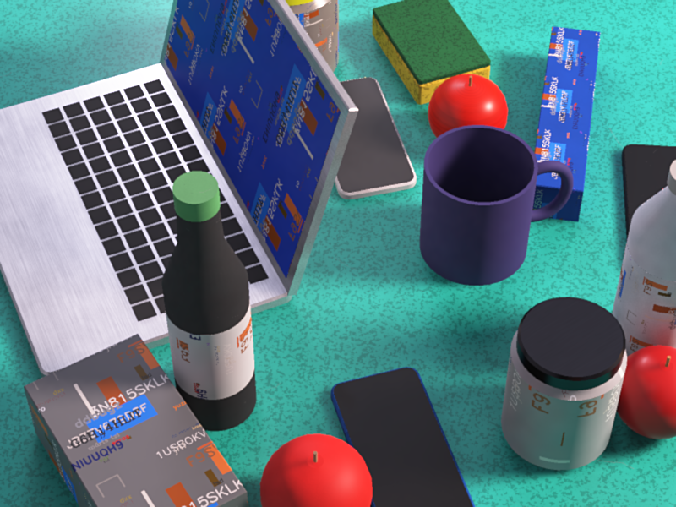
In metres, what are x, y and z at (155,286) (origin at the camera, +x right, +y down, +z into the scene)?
(-0.147, 0.026, 1.210)

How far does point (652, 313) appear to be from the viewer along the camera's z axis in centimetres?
110.8

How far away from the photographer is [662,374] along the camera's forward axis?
1087 millimetres

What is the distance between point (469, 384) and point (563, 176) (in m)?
0.189

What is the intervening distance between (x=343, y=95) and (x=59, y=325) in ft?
0.965

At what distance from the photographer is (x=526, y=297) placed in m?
1.218

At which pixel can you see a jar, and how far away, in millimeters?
[564,383], 1029 millimeters

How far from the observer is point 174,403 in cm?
107.6

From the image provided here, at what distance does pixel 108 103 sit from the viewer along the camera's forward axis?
1354mm

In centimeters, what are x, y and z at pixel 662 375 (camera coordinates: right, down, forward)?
(23.3, 8.8, 108.7)

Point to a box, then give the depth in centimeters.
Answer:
[566, 115], 130.6 centimeters

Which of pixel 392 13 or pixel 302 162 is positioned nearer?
pixel 302 162

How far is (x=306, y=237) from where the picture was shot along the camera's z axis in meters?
1.167

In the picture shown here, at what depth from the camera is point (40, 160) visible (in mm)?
1307

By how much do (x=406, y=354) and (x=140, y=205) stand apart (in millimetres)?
265

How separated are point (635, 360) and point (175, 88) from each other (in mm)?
504

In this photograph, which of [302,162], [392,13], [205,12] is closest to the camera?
[302,162]

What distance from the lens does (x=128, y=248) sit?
123.8 centimetres

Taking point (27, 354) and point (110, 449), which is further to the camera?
point (27, 354)
